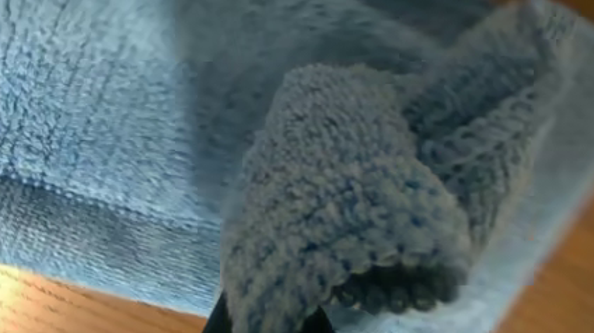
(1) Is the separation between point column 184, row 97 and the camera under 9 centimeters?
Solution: no
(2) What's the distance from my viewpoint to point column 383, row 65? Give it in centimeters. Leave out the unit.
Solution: 13.1
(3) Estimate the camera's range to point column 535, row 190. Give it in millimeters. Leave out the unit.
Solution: 167
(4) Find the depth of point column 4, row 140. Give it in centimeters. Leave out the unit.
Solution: 11.1
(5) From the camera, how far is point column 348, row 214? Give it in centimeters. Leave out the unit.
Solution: 8.2
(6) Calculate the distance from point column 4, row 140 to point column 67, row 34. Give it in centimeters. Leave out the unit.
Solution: 3.3
